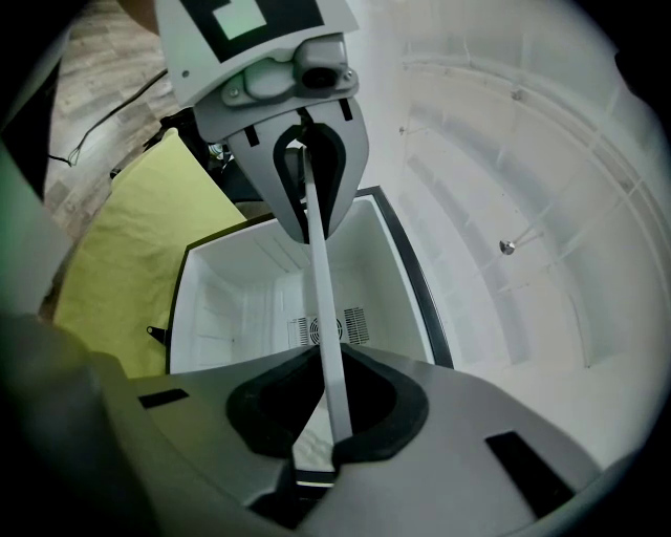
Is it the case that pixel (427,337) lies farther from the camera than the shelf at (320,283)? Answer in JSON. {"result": true}
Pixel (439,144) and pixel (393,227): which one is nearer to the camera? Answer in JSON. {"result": "pixel (393,227)"}
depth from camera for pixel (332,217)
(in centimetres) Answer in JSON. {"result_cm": 12.9}
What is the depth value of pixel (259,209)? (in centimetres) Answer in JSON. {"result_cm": 81.2}
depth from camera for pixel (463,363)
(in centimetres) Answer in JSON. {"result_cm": 230.8}
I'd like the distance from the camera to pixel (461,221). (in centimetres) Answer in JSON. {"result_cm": 236.0}
